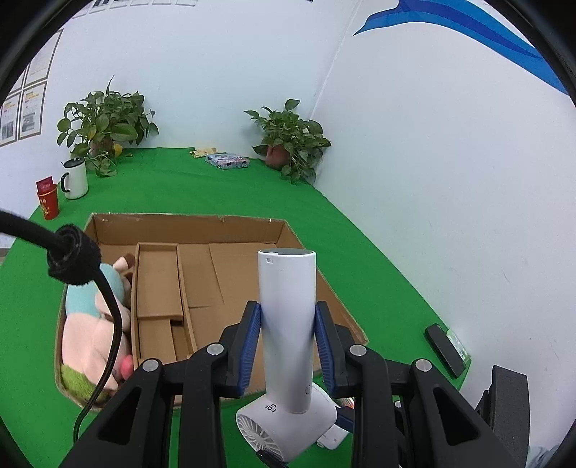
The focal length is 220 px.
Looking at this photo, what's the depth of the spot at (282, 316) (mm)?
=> 111
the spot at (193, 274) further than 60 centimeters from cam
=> No.
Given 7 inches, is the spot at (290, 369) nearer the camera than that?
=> Yes.
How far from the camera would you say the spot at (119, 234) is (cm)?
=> 36.3
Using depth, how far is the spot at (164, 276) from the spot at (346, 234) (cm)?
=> 65.2
